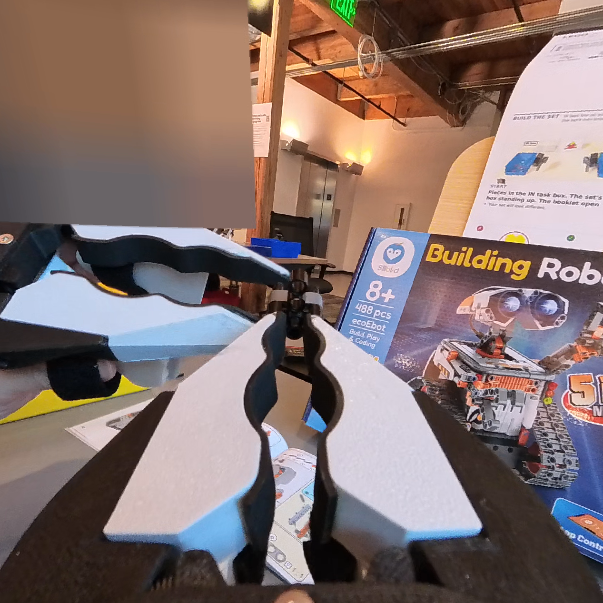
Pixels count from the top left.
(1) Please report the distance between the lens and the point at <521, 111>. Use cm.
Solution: 45.5
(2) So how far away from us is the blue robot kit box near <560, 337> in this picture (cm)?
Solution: 30.1
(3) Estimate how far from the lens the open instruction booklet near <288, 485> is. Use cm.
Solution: 30.6
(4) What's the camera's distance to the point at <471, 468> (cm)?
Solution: 7.1
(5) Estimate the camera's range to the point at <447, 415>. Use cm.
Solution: 8.5
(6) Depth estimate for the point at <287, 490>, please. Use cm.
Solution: 29.8
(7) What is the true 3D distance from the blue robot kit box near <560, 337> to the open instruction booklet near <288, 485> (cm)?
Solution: 25.0
